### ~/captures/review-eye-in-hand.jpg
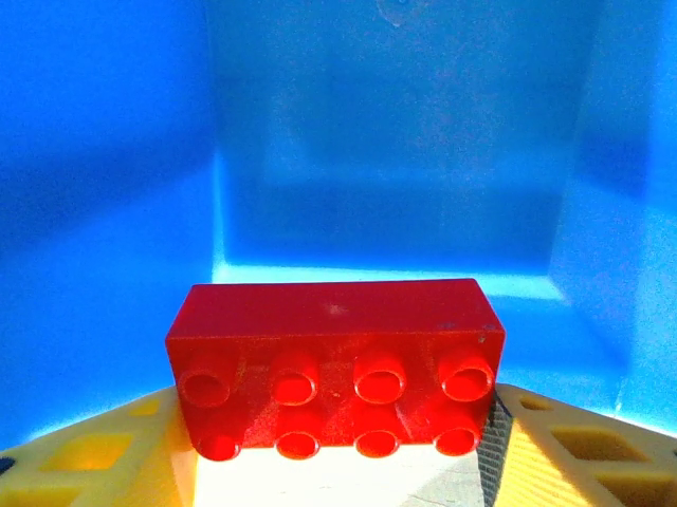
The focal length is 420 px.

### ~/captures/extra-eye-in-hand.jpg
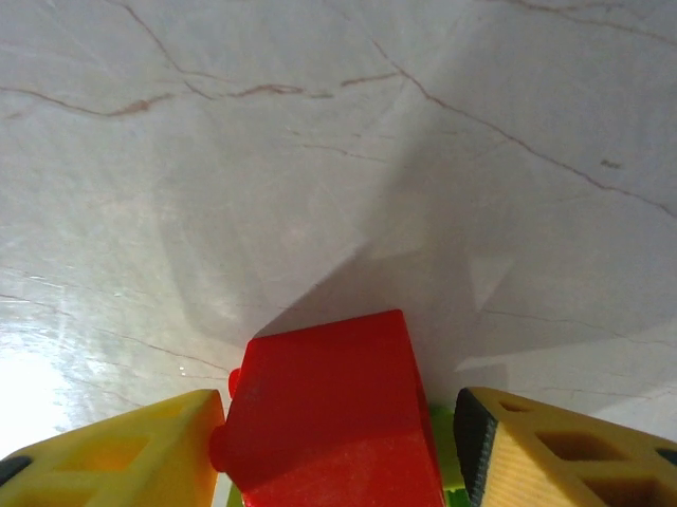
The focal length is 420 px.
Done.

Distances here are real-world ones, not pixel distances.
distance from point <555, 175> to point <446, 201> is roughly 21 millimetres
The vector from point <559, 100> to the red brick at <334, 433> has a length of 69 millimetres.
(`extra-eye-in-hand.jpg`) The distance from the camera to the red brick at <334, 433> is 72 millimetres.
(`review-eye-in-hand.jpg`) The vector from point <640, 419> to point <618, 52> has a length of 102 millimetres.
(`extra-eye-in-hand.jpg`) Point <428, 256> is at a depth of 88 millimetres.
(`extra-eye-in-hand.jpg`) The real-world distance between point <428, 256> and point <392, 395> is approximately 30 millimetres.
